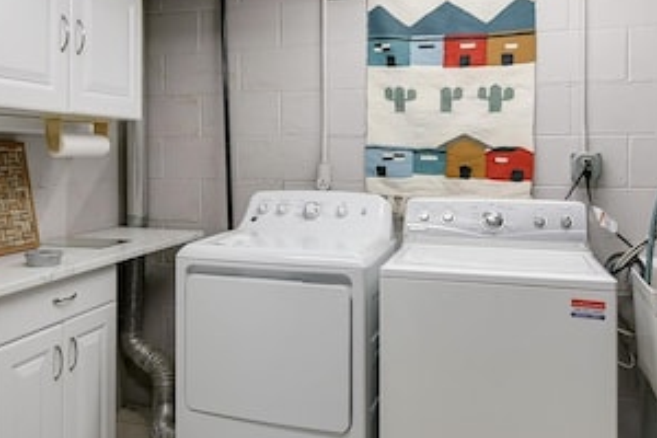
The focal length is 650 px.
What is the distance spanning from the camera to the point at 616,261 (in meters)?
2.52

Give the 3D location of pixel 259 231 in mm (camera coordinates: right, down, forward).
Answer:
(-303, 45, 2790)

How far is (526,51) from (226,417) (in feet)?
6.14

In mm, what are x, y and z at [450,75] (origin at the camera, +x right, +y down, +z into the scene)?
(519, -626, 2781)

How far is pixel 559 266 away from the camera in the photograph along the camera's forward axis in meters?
2.19

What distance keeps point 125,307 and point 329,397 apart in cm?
139

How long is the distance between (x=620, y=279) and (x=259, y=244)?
1.45m

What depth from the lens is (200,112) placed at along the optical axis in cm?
315

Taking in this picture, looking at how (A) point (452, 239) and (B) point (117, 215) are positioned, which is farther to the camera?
(B) point (117, 215)

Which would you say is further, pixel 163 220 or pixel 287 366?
pixel 163 220

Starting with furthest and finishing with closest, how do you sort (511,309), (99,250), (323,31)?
1. (323,31)
2. (99,250)
3. (511,309)

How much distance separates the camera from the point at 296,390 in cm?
226

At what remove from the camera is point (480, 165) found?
9.15 ft

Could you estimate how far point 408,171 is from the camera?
2876 millimetres

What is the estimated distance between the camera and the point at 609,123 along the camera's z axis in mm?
2678

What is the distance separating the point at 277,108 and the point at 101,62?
88 centimetres

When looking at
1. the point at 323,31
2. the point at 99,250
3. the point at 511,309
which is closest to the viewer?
the point at 511,309

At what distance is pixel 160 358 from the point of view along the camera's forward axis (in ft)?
10.1

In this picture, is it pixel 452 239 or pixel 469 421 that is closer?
pixel 469 421

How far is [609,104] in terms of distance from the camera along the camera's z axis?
8.75 ft

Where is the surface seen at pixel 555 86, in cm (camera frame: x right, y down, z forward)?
(93, -56, 270)

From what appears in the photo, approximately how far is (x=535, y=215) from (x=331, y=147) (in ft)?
3.09

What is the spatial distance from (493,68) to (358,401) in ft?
4.84
